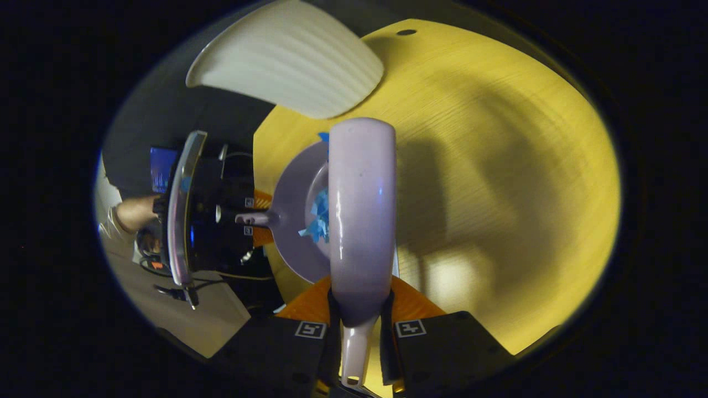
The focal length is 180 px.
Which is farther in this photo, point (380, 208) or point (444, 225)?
point (444, 225)

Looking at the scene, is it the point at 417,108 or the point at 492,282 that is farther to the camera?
the point at 417,108

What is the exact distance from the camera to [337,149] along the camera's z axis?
0.275 feet

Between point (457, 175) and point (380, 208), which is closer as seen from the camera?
point (380, 208)

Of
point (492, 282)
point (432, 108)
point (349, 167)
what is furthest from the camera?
point (432, 108)

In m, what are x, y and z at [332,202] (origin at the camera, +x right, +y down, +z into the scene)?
(-0.011, -0.001, 0.087)

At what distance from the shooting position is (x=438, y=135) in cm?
15.9

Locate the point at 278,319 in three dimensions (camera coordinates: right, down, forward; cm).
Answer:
(-3.7, 6.3, 6.2)

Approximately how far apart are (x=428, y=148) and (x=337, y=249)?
0.150 meters

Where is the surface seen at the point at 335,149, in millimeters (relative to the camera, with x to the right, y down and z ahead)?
(-10, -31, 85)

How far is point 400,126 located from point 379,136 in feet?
0.440

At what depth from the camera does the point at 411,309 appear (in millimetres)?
78

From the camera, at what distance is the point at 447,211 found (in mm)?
155

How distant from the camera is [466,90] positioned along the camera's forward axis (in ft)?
0.430

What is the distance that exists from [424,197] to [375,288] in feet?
0.389

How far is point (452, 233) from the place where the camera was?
5.88 inches

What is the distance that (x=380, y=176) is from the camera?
82 mm

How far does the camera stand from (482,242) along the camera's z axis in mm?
130

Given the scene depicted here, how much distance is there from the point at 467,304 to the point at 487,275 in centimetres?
4.1

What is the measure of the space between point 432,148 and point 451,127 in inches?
1.38

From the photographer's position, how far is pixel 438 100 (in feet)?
0.509

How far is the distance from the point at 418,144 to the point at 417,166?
0.092 feet

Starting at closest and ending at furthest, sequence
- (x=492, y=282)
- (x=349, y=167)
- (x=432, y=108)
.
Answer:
(x=349, y=167), (x=492, y=282), (x=432, y=108)
